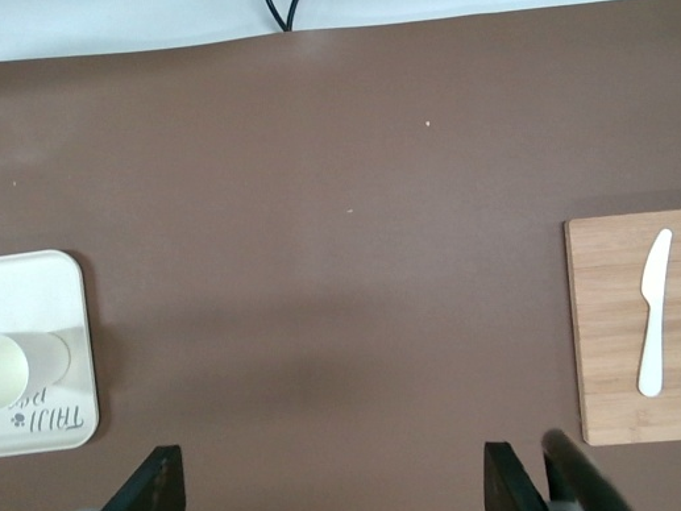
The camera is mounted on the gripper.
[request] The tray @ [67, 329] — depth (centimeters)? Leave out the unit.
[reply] 57.8
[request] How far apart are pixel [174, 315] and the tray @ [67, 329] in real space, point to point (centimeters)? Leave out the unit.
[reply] 12.1
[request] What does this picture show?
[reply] It shows a brown tabletop with a white tray holding a white cup on the left and a wooden board with a white knife on the right.
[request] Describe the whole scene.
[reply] A brown surface fills most of the view, with a white strip and a black cable along the top edge. On the left, a white cup lies on its side on a white tray with printed lettering, and on the right a white knife rests on a wooden board. Dark gripper parts poke in at the bottom.
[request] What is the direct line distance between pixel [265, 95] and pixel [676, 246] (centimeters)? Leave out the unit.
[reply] 46.6
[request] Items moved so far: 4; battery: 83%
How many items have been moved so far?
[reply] 4 items
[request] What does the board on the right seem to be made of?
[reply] It seems to be made of light-coloured wood.
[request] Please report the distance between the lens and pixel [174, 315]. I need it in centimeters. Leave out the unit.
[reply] 57.1
